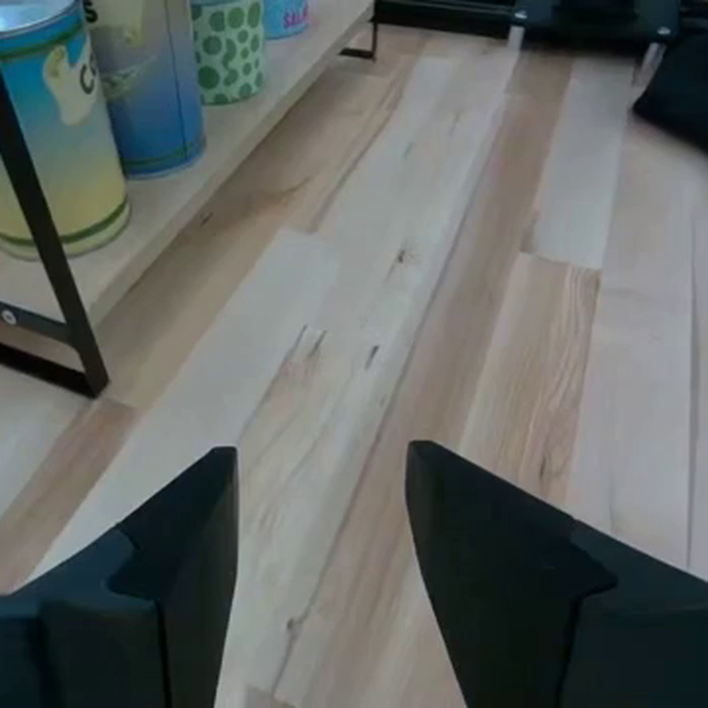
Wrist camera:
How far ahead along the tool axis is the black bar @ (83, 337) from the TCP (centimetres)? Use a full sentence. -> Projected onto the approach axis, the distance from the fingertips to the black bar @ (83, 337) comes to 16.0 cm.
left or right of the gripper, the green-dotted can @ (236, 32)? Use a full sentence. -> Compared with the jaws, the green-dotted can @ (236, 32) is off to the left.
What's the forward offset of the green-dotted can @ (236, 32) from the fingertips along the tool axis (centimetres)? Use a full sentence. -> Moving straight along its axis, the tool tip reaches the level of the green-dotted can @ (236, 32) after 30.7 cm.
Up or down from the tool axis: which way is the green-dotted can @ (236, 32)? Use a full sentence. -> To aim directly at the green-dotted can @ (236, 32), the end effector must shift, in its own frame, up.
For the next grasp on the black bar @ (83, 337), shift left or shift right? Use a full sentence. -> With the gripper as reference, the black bar @ (83, 337) sits to the left.
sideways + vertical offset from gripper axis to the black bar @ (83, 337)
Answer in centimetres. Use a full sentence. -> Aligning the claw with the black bar @ (83, 337) in the gripper frame takes 8.6 cm to the left and 2.7 cm down.
